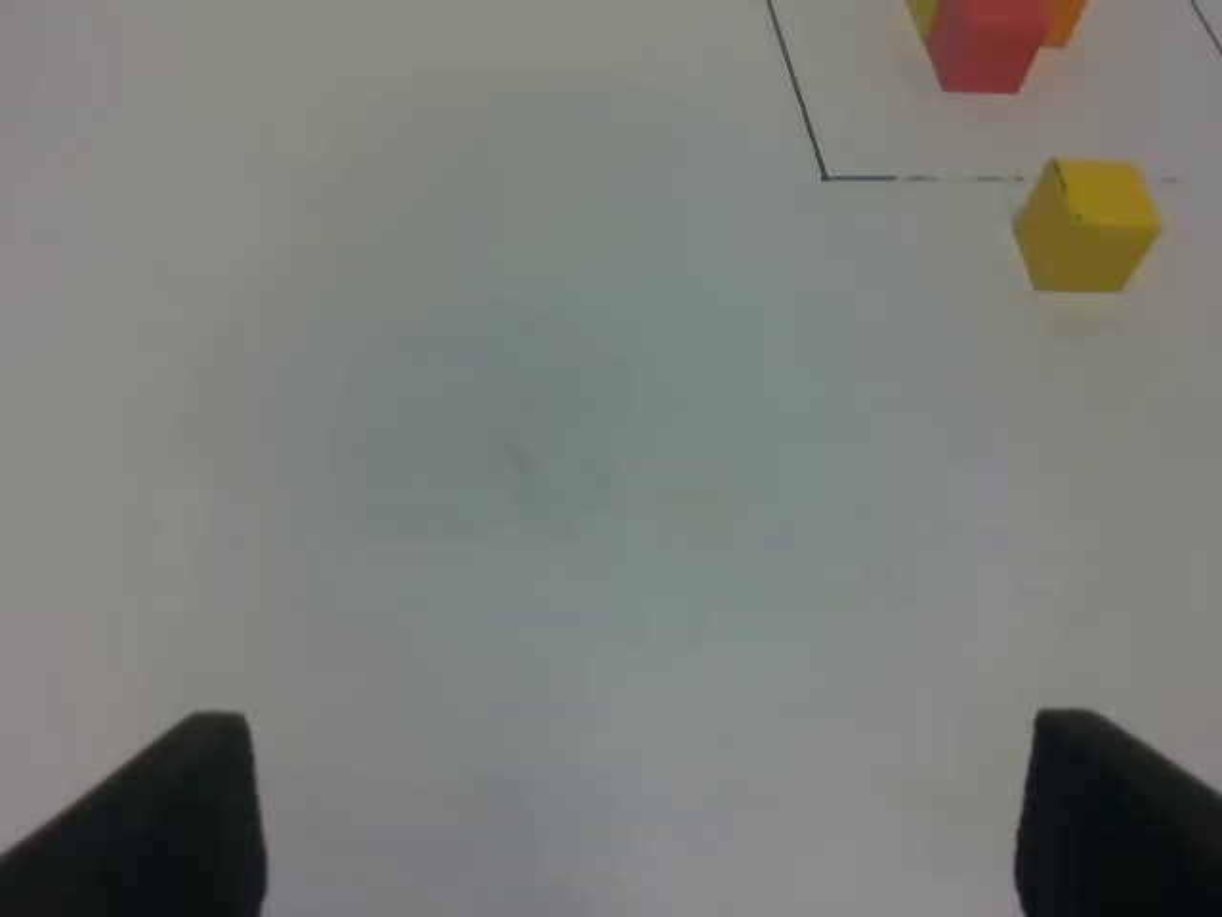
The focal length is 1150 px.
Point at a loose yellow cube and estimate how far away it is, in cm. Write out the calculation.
Position in the image: (1085, 224)
Endpoints: (1012, 225), (1159, 225)
Size in the image = 1159 - 1012 = 147 px
Physical size: about 6.1 cm
Distance from the camera = focal length * physical size / size in the image = 1150 * 6.1 / 147 = 47.7 cm
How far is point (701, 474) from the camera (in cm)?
42.4
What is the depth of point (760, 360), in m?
0.46
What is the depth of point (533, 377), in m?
0.44
